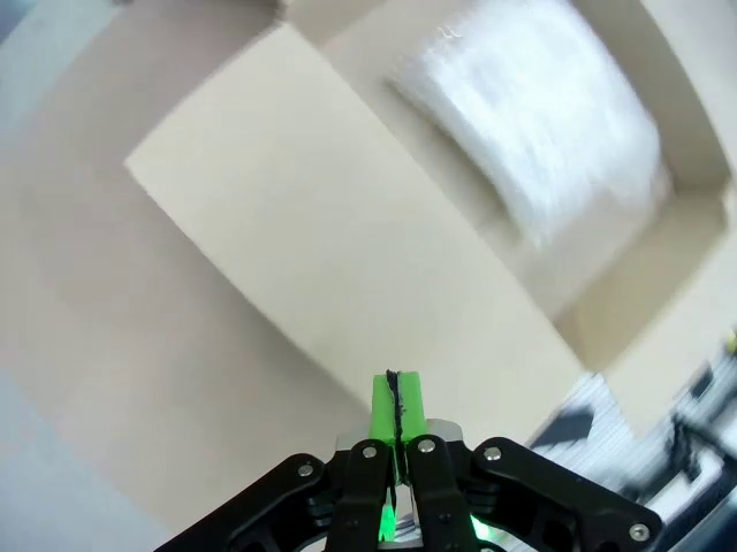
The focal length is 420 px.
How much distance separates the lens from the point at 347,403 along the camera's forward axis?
387 mm

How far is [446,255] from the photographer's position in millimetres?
251

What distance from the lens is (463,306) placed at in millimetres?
257

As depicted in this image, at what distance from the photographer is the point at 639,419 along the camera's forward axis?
31.0cm

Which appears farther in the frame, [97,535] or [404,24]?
[97,535]

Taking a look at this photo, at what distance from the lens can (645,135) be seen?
1.111 feet

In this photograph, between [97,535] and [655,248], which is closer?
[655,248]

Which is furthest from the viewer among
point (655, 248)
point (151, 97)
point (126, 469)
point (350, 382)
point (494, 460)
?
point (126, 469)

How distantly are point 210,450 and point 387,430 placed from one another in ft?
1.132

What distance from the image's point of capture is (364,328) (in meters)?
0.244

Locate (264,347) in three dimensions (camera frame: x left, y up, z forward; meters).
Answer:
(0.092, -0.060, 0.367)

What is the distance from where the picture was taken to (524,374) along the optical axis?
0.274m

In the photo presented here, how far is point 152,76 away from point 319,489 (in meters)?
0.355

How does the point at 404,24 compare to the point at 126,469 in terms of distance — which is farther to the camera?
the point at 126,469

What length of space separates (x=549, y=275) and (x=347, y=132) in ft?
0.826

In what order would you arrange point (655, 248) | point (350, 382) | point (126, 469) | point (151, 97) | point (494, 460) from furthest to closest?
point (126, 469)
point (655, 248)
point (151, 97)
point (350, 382)
point (494, 460)

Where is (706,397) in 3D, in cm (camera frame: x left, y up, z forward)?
(-69.2, -23.7, 62.1)

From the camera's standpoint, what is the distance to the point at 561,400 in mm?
285

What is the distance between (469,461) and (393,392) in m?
0.039

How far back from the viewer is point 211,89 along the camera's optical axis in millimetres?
208

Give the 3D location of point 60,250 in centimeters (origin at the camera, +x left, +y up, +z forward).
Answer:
(29.6, 3.0, 32.7)

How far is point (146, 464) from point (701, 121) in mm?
660

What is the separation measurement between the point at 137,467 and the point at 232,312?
0.232m
